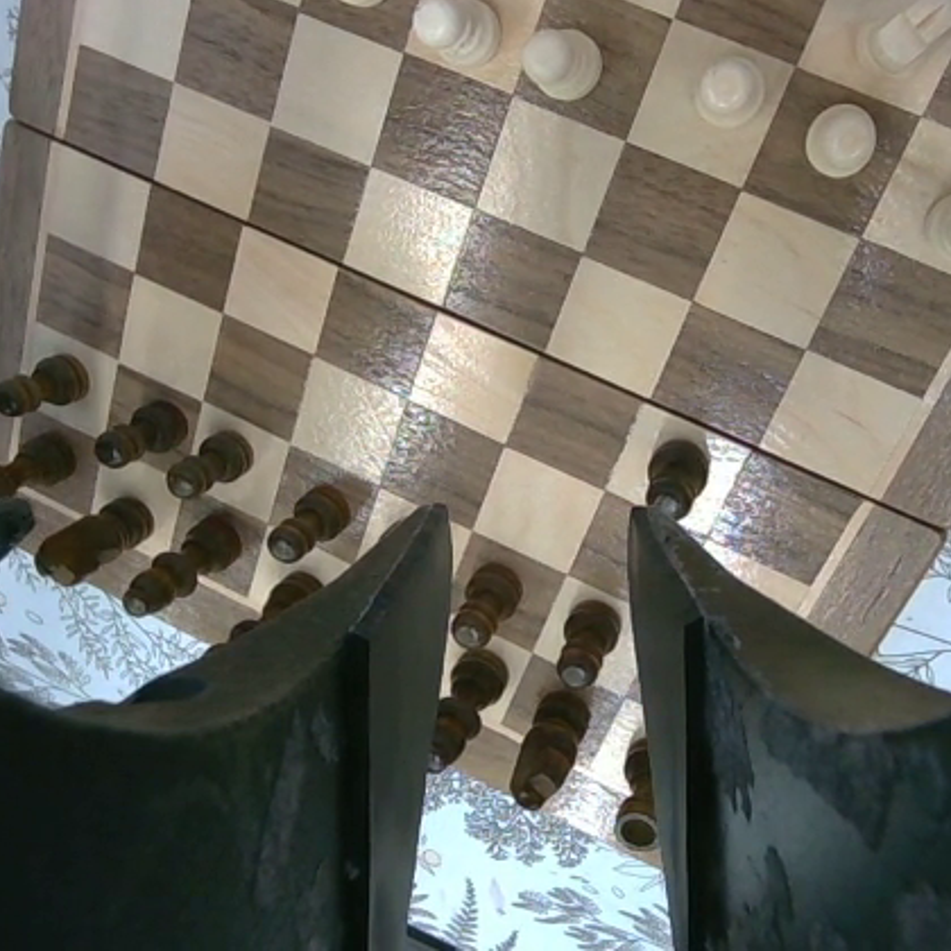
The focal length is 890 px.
For someone looking through this camera's viewfinder, is the varnished board @ (666, 254) on their right or left? right
Which direction, right or left, in the camera's frame, would you tell someone to slide the dark pawn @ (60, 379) so it sits level with the gripper side to side? right
